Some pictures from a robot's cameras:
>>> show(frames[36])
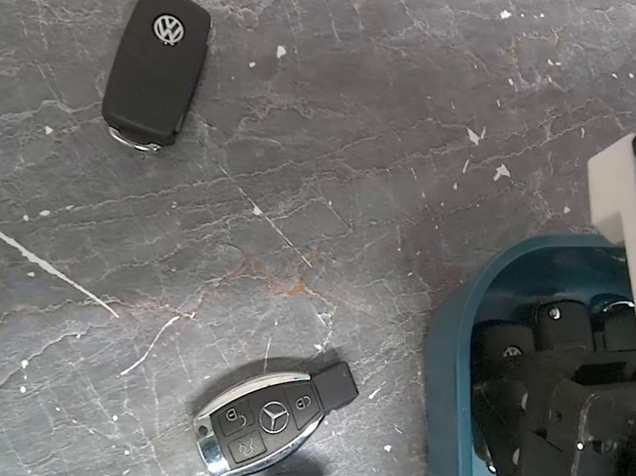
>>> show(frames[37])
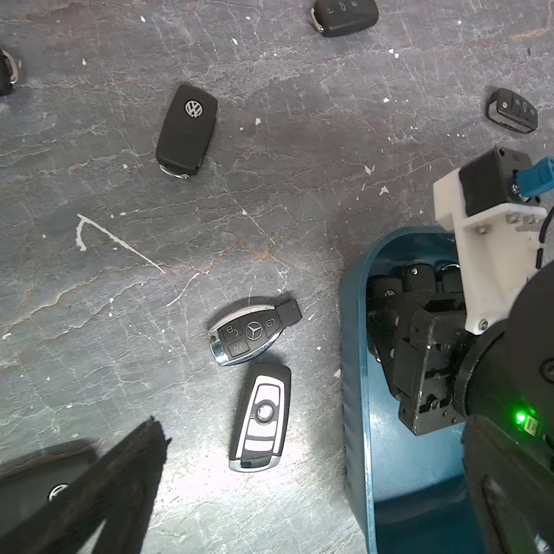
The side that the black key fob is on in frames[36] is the left.
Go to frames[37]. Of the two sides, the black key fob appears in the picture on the left.
